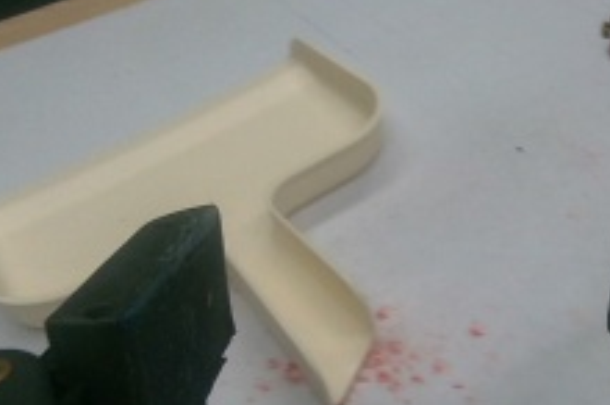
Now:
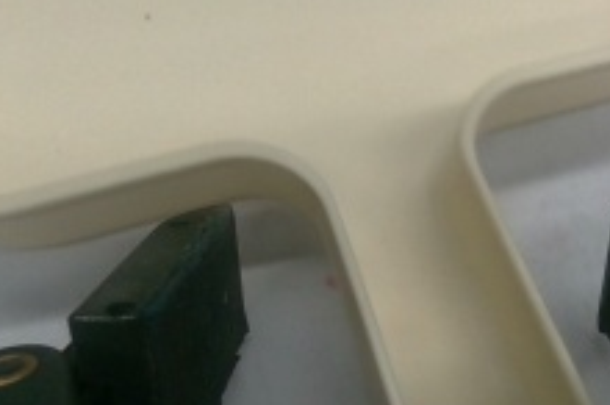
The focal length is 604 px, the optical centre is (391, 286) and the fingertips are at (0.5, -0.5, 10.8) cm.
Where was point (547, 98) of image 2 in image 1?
[315, 183]
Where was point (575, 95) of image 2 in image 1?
[326, 178]
